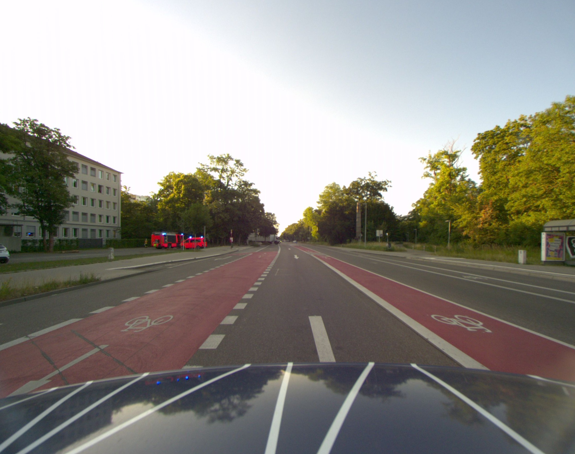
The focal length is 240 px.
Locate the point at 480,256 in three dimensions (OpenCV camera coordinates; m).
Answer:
(16.67, 2.57, 20.39)

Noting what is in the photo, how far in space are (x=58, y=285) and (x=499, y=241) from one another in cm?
3651

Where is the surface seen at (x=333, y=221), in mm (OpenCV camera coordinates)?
(12536, -1394, 64982)

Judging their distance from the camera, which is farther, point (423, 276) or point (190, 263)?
point (190, 263)

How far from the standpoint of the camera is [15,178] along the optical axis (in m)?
23.9

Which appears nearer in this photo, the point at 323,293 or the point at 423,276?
the point at 323,293

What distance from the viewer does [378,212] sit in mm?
63236

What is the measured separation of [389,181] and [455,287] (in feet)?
235

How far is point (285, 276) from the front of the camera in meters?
11.1

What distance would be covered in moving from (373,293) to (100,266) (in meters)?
16.3

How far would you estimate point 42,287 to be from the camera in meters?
7.84

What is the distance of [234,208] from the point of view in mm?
52973

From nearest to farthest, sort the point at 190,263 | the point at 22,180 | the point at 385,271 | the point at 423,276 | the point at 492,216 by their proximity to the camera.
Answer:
the point at 423,276
the point at 385,271
the point at 190,263
the point at 22,180
the point at 492,216

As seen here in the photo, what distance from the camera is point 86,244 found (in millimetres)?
39683

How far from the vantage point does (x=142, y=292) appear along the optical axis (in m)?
8.11

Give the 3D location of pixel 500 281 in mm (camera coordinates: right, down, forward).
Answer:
(9122, 2365, 10029)

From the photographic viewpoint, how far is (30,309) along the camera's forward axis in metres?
6.33

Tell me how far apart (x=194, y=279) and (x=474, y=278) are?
12.9 m

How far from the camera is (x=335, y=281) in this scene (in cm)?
931

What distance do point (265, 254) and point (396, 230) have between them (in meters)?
45.8

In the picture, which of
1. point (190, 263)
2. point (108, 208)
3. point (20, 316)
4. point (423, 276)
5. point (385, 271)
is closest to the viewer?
point (20, 316)

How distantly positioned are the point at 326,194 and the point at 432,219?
33.9 metres

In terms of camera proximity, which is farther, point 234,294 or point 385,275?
point 385,275
